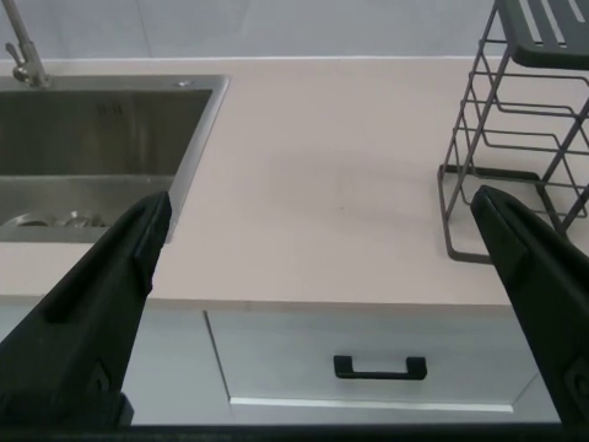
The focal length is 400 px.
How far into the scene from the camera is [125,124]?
0.703 metres

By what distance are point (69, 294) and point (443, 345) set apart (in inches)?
15.67

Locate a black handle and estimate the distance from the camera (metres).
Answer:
[381, 375], 0.435 metres

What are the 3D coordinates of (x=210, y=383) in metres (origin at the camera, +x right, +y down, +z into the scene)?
(-0.102, 0.198, 0.484)

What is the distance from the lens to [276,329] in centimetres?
39.3

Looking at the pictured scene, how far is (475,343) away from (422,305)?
0.114 metres

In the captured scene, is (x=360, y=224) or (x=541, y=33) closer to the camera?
(x=541, y=33)

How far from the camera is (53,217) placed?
0.678 m

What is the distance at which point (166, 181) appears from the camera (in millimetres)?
747

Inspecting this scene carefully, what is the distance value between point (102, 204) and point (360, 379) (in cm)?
52.5

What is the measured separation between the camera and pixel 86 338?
75 mm

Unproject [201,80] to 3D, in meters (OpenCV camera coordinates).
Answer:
(-0.160, -0.242, 0.693)

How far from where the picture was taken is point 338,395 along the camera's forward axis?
49.9 cm

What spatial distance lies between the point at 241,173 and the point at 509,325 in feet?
1.081

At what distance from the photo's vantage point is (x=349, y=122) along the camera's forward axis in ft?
1.899

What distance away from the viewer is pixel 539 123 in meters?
0.581

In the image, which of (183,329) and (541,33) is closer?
(541,33)

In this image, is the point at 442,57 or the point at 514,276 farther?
the point at 442,57
